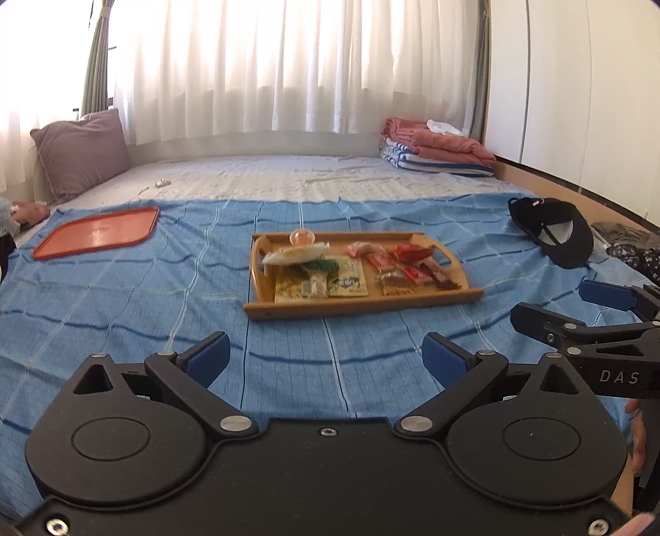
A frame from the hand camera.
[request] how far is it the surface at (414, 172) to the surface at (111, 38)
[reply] 80.1 inches
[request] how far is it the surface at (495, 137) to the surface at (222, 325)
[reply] 68.5 inches
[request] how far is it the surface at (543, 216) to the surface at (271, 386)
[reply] 33.7 inches
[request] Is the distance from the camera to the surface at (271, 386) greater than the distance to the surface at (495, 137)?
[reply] no
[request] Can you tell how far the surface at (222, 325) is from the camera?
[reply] 15.2 inches
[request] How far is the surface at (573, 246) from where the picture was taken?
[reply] 24.3 inches
